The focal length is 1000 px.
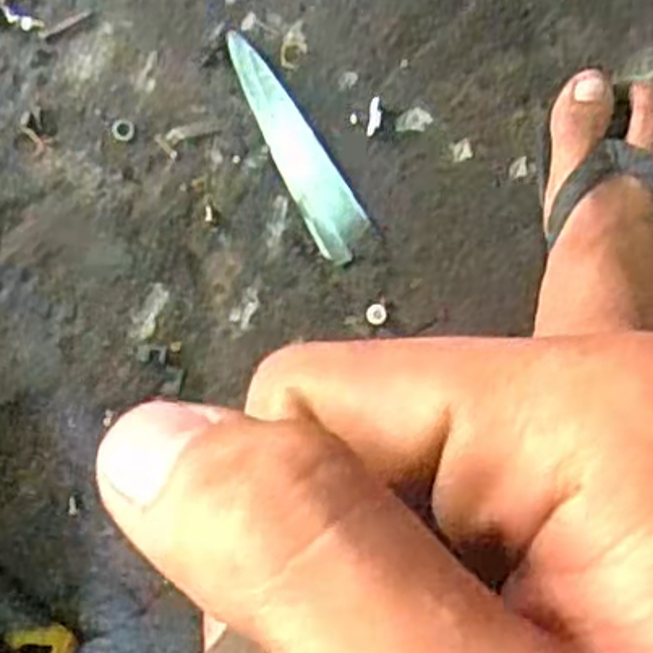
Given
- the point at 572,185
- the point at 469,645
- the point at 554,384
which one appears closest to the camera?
the point at 469,645

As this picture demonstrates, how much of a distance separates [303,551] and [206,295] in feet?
1.595

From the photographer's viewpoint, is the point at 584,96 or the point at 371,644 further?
the point at 584,96

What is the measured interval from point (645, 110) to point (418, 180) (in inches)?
5.17

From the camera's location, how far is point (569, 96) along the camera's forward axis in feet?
1.900

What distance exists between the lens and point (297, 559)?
96 millimetres

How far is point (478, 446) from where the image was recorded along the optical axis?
121mm

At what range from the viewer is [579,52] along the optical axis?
2.000 feet

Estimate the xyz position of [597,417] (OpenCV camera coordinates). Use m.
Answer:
(0.031, 0.010, 0.114)

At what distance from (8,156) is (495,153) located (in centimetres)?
28.0

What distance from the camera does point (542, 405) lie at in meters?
0.118

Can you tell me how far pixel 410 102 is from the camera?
59.4 cm

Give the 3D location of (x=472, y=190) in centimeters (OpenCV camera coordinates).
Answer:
(8.5, -7.9, 59.7)

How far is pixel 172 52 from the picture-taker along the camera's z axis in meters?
0.577

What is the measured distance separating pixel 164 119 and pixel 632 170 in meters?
0.261

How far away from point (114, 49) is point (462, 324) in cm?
25.5

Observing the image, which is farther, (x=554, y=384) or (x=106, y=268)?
(x=106, y=268)

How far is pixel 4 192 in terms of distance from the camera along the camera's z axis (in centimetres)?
56.2

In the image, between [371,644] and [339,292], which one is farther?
[339,292]

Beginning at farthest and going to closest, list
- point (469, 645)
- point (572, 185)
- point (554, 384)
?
point (572, 185), point (554, 384), point (469, 645)

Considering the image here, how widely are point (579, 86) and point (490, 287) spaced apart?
0.122 metres

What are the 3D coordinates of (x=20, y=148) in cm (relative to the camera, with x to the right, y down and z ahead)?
(-17.3, -10.1, 56.4)

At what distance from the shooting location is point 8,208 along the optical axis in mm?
561
